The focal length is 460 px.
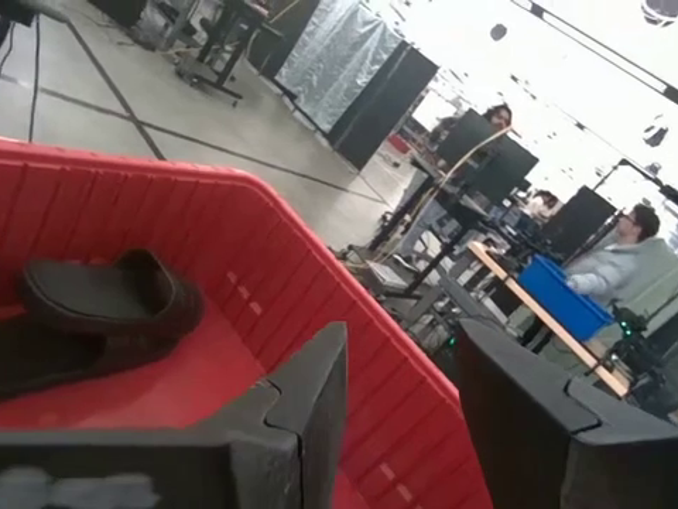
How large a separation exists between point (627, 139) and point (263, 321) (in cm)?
376.9

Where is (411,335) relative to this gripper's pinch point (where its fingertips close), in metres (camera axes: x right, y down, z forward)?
(0.499, 0.551, 3.090)

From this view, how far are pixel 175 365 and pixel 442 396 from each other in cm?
34.3

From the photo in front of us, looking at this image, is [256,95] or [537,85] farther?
[256,95]

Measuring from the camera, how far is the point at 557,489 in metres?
0.060

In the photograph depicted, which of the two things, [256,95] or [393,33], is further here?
[256,95]

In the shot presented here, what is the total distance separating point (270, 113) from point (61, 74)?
8.251ft

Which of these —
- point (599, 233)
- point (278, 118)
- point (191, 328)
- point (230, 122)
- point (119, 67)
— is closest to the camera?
point (191, 328)

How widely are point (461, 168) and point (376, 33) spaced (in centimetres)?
264.8

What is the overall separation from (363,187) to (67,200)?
484.8cm

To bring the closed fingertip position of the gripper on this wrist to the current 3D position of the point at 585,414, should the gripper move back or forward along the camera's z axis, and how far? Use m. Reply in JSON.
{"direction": "back", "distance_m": 0.049}

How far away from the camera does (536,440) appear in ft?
0.215

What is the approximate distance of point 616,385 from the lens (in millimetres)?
2384

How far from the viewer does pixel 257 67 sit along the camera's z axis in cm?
551.2

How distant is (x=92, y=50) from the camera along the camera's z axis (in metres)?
3.665

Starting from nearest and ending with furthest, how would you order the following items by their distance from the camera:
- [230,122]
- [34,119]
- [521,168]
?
[34,119], [521,168], [230,122]

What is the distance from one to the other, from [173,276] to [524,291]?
8.201 feet

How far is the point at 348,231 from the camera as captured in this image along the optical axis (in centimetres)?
405.9

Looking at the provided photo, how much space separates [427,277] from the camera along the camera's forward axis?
137.90 inches

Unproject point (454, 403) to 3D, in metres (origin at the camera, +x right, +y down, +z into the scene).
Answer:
(0.138, 0.178, 0.540)

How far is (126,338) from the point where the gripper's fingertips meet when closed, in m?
0.480

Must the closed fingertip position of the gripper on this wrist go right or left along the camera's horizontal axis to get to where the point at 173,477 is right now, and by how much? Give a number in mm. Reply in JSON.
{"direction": "left", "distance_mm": 28}

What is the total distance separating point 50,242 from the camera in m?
0.500

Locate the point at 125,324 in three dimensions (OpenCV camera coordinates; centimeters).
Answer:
(-22.7, 7.4, 49.4)

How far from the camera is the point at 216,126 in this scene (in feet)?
13.298

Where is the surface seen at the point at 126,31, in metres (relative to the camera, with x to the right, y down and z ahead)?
(-2.035, -2.136, 4.459)

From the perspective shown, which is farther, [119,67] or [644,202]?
[119,67]
